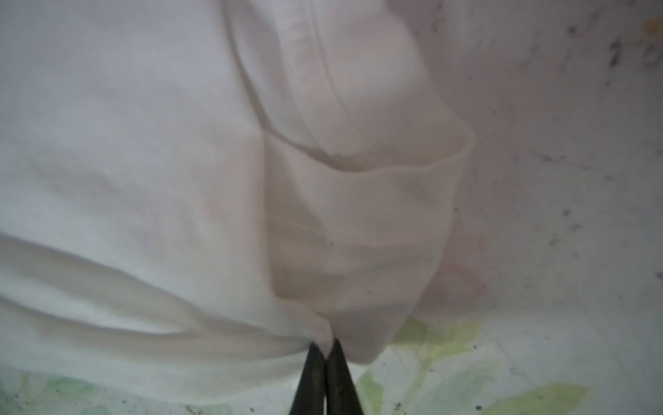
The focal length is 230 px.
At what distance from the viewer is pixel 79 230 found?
80 millimetres

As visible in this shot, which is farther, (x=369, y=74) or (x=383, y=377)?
(x=383, y=377)

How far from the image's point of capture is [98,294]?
0.089 metres

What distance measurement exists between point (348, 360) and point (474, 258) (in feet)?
0.212

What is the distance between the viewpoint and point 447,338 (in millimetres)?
97

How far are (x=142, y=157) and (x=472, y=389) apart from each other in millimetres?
158

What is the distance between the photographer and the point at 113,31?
0.063 m

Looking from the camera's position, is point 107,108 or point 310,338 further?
point 310,338

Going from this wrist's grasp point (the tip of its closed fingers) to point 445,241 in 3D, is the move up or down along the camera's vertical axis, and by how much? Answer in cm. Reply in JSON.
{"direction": "up", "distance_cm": 4.3}

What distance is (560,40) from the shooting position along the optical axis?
6.2cm

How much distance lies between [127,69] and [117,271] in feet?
0.215

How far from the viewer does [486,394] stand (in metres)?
0.107

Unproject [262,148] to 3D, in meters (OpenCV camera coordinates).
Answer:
(-0.019, -0.020, 0.072)

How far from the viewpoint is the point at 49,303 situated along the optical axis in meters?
0.092

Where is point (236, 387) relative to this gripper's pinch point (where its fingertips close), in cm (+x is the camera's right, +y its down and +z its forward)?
(-4.0, 2.1, 1.2)

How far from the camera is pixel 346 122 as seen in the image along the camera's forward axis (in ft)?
0.227

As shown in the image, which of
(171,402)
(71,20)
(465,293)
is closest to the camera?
(71,20)

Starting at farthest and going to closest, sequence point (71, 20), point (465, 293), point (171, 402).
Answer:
point (171, 402)
point (465, 293)
point (71, 20)

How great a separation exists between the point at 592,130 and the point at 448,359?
0.091 m

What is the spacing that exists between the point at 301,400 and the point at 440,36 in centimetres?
10.0

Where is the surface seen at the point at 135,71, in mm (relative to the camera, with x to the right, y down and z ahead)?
(-54, -39, 66)

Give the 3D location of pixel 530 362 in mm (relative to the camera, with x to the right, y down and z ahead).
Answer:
(88, 57, 99)

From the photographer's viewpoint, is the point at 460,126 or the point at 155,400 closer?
the point at 460,126

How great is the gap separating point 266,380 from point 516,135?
0.128 m

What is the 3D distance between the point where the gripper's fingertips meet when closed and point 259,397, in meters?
0.050

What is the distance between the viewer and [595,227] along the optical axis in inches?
3.07

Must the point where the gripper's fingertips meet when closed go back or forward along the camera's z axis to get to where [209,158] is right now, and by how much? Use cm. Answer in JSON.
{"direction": "back", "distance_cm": 2.2}
